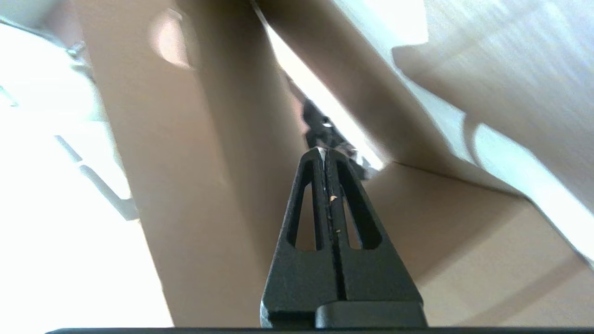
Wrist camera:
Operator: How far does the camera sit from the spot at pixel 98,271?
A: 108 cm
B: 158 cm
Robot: B: 158 cm
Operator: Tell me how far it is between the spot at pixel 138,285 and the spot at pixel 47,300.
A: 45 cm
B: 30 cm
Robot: A: 45 cm
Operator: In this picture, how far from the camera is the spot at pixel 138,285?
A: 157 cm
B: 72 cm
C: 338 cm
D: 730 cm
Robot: A: 157 cm
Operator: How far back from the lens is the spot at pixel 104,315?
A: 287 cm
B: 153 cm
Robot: B: 153 cm
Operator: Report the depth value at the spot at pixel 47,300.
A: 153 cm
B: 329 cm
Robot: A: 153 cm
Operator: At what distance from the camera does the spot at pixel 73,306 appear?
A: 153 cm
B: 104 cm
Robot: A: 153 cm
